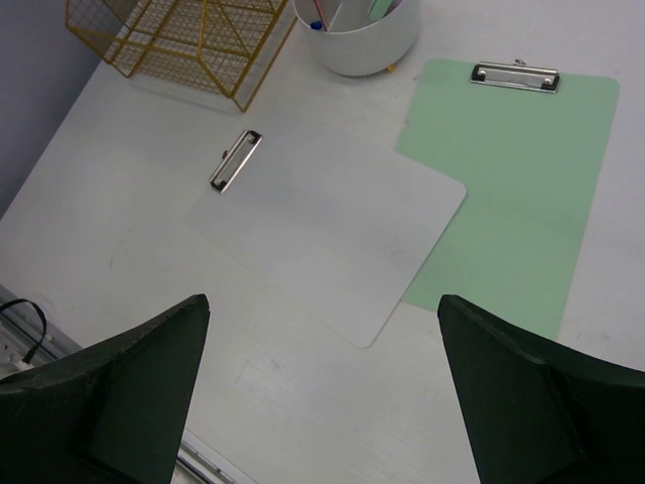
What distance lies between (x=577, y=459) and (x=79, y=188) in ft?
2.354

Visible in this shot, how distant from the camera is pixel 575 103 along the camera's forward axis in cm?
43.8

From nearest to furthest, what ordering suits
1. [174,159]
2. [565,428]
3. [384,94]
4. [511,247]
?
[565,428] < [511,247] < [384,94] < [174,159]

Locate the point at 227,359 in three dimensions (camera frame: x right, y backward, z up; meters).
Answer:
(-0.119, -0.471, -0.137)

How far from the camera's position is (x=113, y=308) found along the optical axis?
539 mm

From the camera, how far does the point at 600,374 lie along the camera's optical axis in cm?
7.2

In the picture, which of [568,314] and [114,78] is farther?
[114,78]

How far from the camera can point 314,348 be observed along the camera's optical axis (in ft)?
1.458

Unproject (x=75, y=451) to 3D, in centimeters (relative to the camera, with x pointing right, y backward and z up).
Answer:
(-4.6, -7.1, -3.7)

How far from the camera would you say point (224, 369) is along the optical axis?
46.8cm

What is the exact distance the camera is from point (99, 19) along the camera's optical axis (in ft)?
2.309

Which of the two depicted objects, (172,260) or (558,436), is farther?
(172,260)

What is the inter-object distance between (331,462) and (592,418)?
0.396 metres

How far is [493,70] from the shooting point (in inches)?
18.71

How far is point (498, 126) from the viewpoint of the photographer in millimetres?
456

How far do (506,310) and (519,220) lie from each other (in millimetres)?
97

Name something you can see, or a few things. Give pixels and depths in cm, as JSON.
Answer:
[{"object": "white clipboard", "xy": [334, 227], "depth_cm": 47.9}]

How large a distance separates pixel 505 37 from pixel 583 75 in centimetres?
10.3
